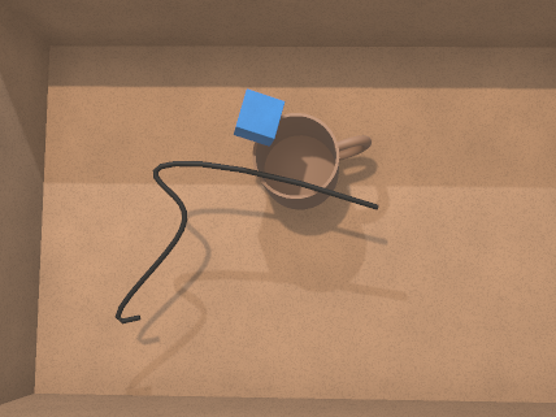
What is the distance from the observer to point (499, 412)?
557mm

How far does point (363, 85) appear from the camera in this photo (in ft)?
2.22

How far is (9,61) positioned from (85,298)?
25.3cm

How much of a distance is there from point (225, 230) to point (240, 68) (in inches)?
7.21

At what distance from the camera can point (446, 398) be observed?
61.9 centimetres

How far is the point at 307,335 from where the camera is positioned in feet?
2.11

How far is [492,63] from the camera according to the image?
2.182ft

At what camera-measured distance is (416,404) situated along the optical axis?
597 mm

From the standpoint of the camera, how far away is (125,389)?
0.65m

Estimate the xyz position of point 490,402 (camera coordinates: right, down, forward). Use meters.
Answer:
(0.225, 0.205, 0.612)

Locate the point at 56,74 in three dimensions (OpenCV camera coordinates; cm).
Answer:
(-24.8, -14.9, 71.0)

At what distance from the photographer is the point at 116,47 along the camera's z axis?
27.86 inches

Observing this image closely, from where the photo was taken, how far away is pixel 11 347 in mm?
617

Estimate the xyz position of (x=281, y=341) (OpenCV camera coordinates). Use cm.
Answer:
(0.4, 14.4, 64.4)
